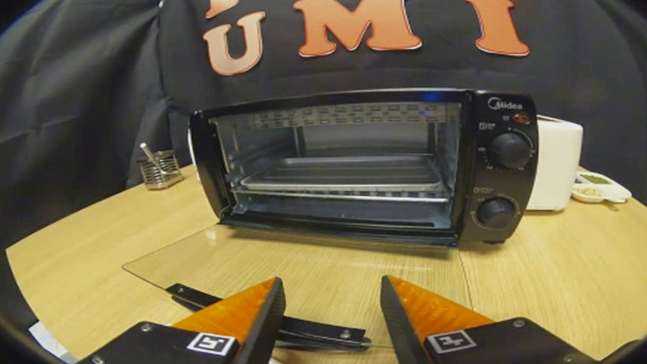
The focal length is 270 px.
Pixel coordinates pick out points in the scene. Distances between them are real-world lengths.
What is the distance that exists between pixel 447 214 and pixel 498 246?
0.250 ft

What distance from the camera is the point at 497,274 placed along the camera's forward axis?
0.194 metres

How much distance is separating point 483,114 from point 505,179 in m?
0.063

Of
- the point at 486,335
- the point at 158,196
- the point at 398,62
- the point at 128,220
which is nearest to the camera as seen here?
the point at 486,335

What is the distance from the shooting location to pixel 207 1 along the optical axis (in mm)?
826

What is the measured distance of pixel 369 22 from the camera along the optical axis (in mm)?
709

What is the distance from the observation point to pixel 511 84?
0.640 meters

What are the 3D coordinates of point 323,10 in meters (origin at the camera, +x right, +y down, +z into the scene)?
(-0.008, -0.654, 0.736)

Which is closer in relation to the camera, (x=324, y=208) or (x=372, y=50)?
(x=324, y=208)

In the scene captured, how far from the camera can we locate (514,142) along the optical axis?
0.167 m

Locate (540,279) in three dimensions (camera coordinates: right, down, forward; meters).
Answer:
(0.192, 0.098, 0.167)

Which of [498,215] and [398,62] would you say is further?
[398,62]

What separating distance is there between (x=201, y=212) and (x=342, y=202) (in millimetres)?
269

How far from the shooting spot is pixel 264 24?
2.683 feet

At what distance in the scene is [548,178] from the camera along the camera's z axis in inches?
10.01

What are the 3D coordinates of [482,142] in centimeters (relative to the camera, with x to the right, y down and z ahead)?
(12.3, -3.6, 18.3)

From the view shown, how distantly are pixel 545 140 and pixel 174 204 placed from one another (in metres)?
0.619

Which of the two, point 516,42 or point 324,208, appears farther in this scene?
point 516,42

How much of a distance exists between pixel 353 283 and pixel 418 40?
2.644 ft

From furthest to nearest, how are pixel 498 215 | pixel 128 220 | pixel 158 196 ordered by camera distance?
pixel 158 196 > pixel 128 220 > pixel 498 215

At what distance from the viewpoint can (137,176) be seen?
97.0cm

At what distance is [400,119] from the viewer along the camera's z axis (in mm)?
227

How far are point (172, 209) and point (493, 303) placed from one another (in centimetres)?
51.2
